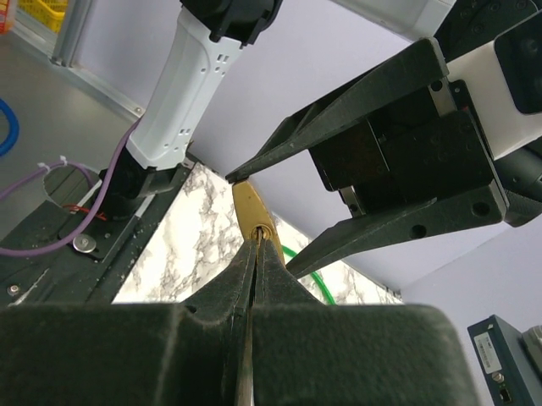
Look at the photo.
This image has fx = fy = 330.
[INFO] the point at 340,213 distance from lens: 85.1 cm.
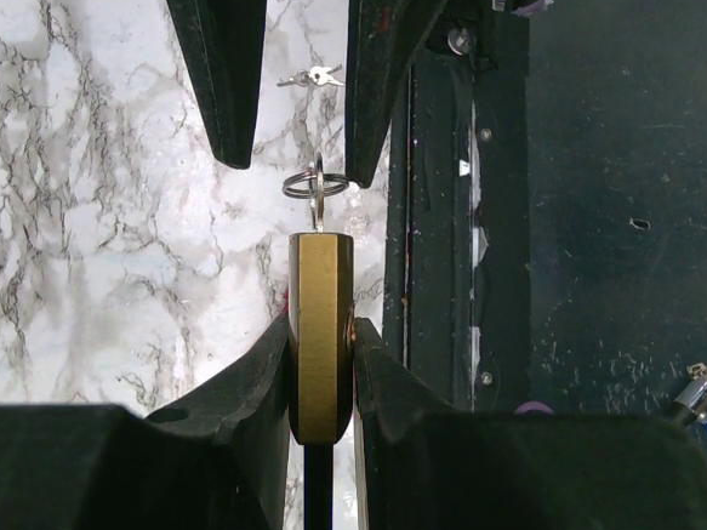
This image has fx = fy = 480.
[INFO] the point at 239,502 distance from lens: 7.5 cm.
